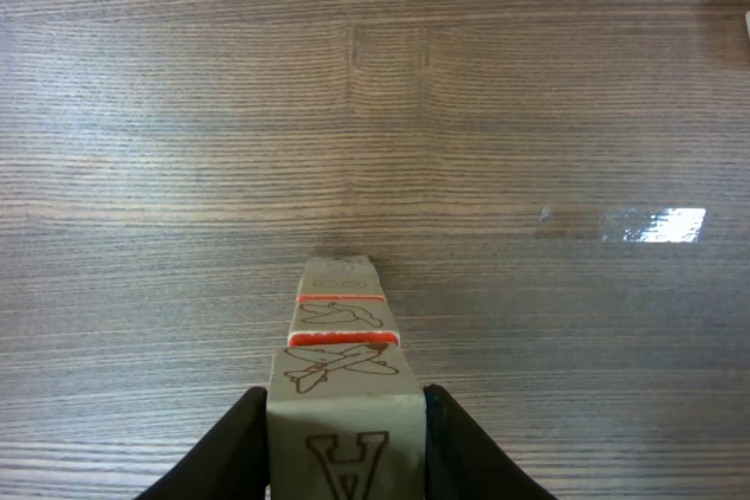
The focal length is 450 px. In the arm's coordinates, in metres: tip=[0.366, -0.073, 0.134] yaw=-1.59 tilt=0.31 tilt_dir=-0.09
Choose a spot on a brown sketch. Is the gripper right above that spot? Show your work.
Brown sketch: pixel (354, 359)
Going straight down, the gripper lands at: (343, 410)
Offset right in the image ≈ 0.003 m
Offset up in the image ≈ 0.007 m
Image right, in the arm's axes = (cos(yaw), sin(yaw)) = (cos(-1.59), sin(-1.59)) = (-0.019, -1.000)
Image up, in the arm's axes = (-sin(yaw), cos(yaw)) = (1.000, -0.019)
Move = offset right * image right + offset up * image up = 0.003 * (-0.019, -1.000) + 0.007 * (1.000, -0.019) = (0.007, -0.003) m
New position = tip + move = (0.366, -0.073) + (0.007, -0.003) = (0.373, -0.076) m
Distance to move = sqrt(0.007^2 + (-0.003)^2) = 0.008 m
Lined up (within 0.02 m)? 0.008 < 0.02, so yes
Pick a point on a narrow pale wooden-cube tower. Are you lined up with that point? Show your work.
Narrow pale wooden-cube tower: pixel (345, 397)
Going straight down, the gripper lands at: (343, 410)
Offset right in the image ≈ 0.000 m
Offset up in the image ≈ 0.007 m
Image right, in the arm's axes = (cos(yaw), sin(yaw)) = (cos(-1.59), sin(-1.59)) = (-0.019, -1.000)
Image up, in the arm's axes = (-sin(yaw), cos(yaw)) = (1.000, -0.019)
Move = offset right * image right + offset up * image up = 0.000 * (-0.019, -1.000) + 0.007 * (1.000, -0.019) = (0.007, 0.000) m
New position = tip + move = (0.366, -0.073) + (0.007, 0.000) = (0.373, -0.073) m
Distance to move = sqrt(0.007^2 + 0.000^2) = 0.007 m
Lined up (within 0.02 m)? 0.007 < 0.02, so yes
